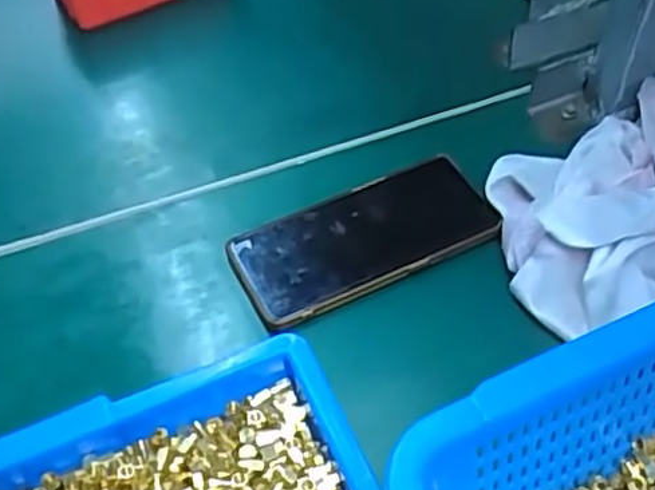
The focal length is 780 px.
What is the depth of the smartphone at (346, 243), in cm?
48.4
